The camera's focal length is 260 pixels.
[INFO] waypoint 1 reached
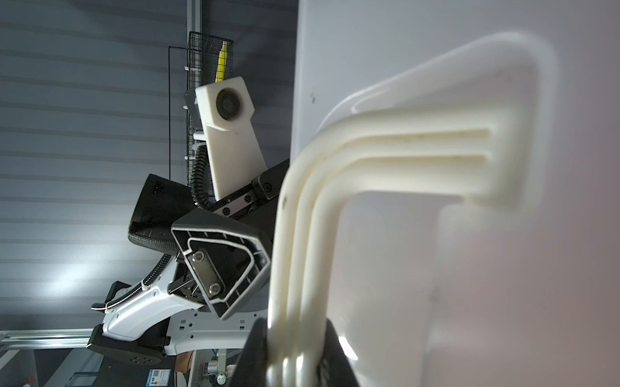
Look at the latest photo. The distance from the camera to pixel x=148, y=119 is 26 inches.
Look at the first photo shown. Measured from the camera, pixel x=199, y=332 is 18 inches away.
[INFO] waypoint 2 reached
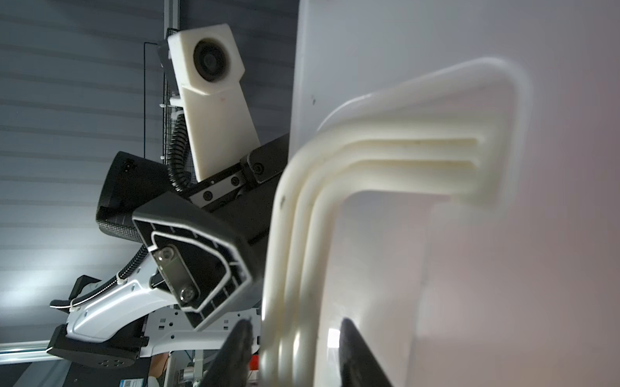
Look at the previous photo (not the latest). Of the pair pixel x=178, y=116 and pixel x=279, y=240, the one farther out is pixel x=178, y=116.
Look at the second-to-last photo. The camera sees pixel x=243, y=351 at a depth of 3 inches.
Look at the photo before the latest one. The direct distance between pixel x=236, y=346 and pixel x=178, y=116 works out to 21 inches.
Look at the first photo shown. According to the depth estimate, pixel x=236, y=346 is 19 inches from the camera.
